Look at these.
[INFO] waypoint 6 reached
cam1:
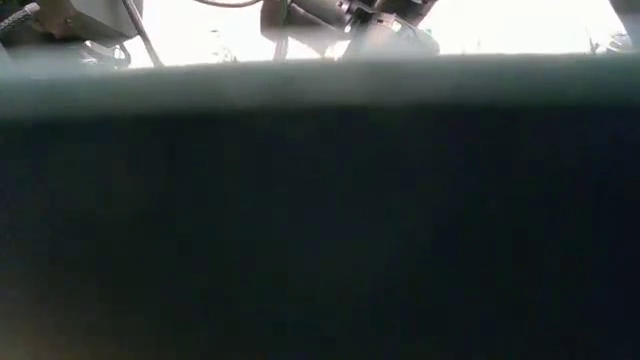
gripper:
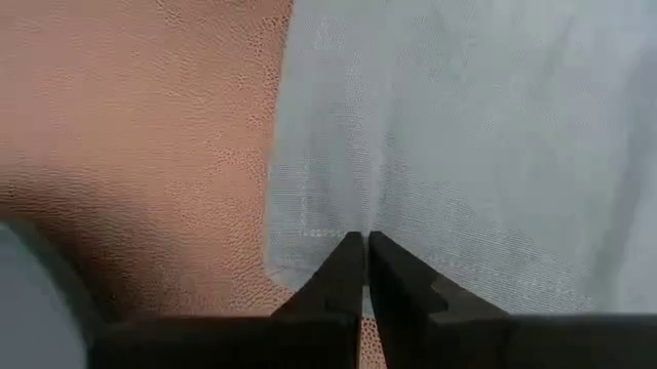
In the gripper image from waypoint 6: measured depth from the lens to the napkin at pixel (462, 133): 11.5 centimetres
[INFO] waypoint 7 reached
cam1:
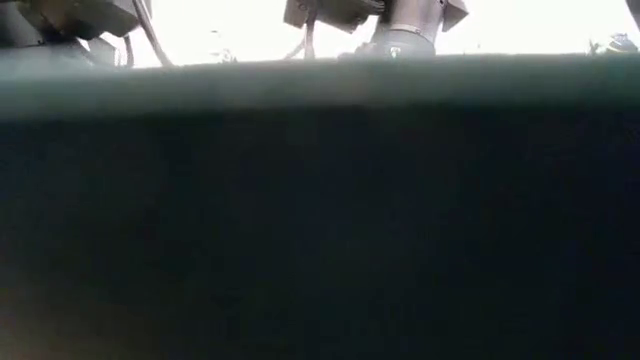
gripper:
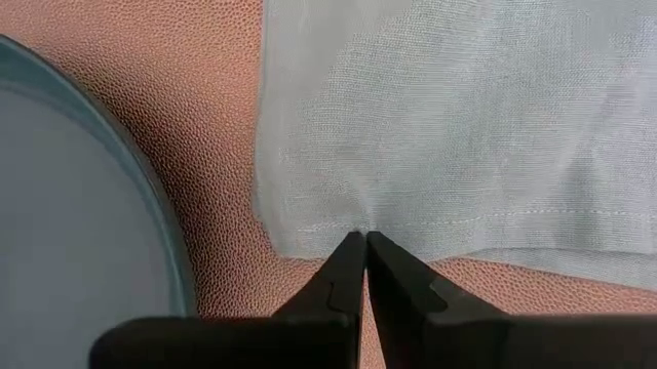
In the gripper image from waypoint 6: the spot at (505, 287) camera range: 11.0 centimetres
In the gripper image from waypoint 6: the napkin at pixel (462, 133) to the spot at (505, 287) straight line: 5.4 centimetres
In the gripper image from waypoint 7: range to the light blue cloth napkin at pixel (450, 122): 11.8 centimetres
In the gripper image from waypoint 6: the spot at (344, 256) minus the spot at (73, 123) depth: -5.1 centimetres
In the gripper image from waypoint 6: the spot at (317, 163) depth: 11.7 centimetres
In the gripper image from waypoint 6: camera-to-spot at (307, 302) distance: 6.1 centimetres
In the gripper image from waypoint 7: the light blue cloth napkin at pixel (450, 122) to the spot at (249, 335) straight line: 10.5 centimetres
